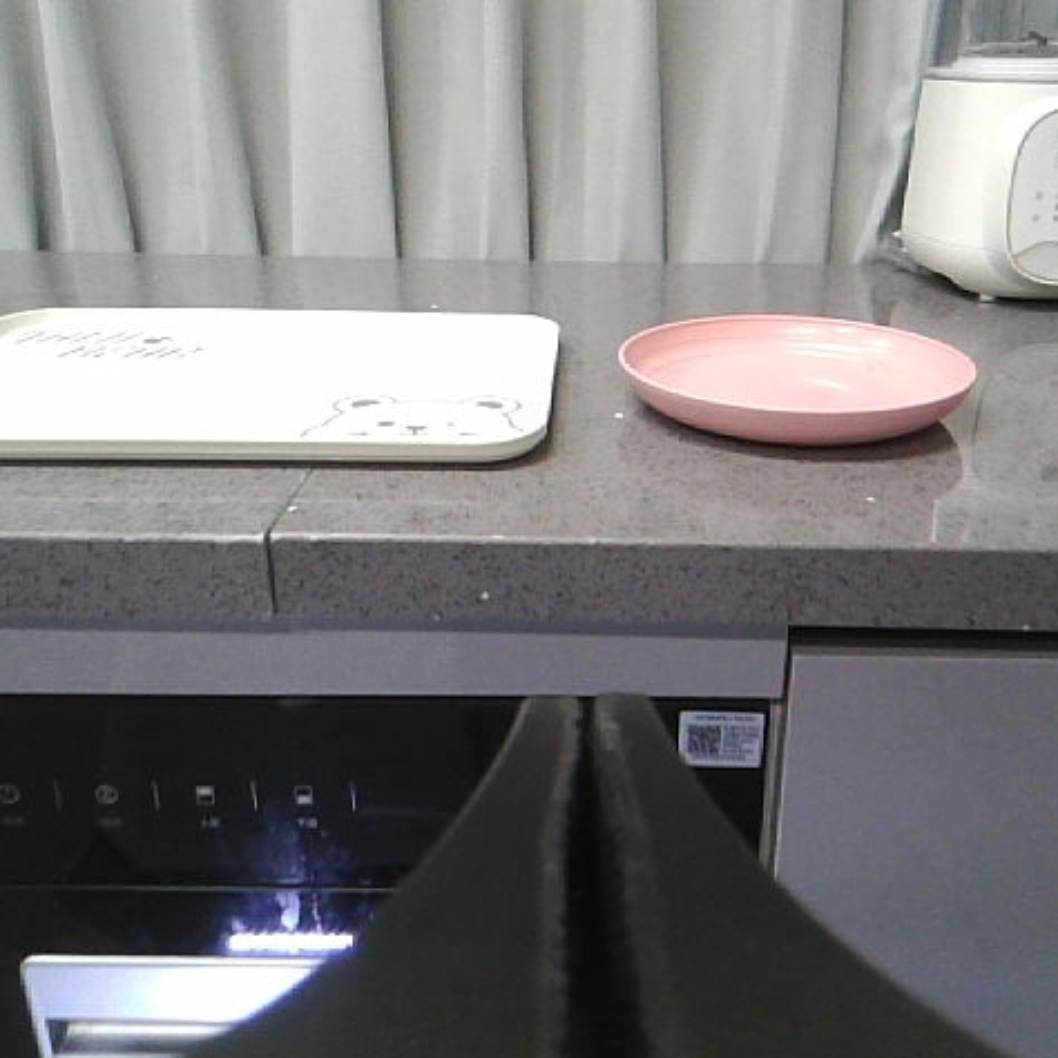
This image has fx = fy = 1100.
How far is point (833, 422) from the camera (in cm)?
53.9
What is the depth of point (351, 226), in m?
1.043
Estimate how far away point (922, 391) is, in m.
0.620
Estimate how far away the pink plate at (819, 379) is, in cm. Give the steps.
Actual size ≈ 18.5 cm
Edges: (632, 379), (974, 379)
Size in pixels = 974 − 632 = 342 px
Depth = focal length × actual size / size in pixels = 1100 × 18.5 / 342 = 59.5 cm
